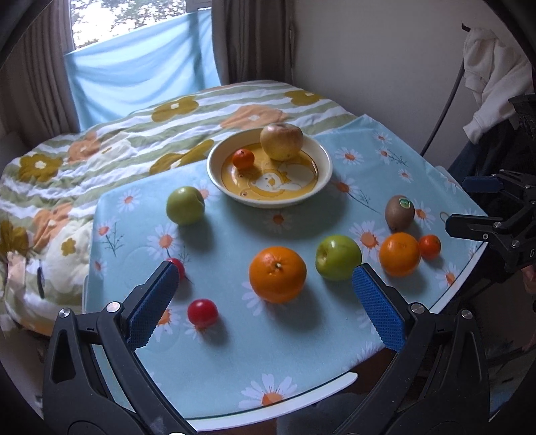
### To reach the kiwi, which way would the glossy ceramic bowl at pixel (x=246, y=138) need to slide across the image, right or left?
right

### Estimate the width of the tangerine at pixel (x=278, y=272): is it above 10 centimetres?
no

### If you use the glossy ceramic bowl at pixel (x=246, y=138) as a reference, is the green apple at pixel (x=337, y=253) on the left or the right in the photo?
right

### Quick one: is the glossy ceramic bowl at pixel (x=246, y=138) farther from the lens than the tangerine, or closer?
farther

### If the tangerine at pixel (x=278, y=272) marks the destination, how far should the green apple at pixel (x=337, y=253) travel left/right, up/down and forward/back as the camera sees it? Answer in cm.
left 6.3 centimetres, then down 1.4 centimetres, then back 1.4 centimetres

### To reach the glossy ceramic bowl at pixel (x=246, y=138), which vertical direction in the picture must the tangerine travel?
up

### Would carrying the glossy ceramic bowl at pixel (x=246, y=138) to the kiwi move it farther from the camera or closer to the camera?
closer

